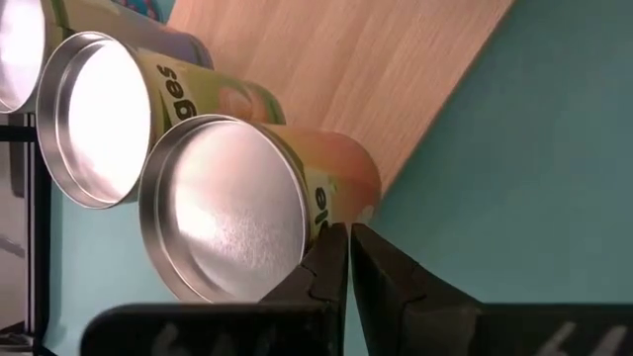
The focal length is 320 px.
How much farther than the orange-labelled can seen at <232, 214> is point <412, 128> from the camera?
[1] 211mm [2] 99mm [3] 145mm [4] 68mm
4
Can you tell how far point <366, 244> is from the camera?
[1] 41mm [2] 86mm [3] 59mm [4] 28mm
2
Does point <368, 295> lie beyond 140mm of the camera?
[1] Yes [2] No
2
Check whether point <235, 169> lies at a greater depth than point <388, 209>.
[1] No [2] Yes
1
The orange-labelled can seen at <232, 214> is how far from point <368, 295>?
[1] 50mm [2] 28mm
1
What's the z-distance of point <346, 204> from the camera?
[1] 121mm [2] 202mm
1
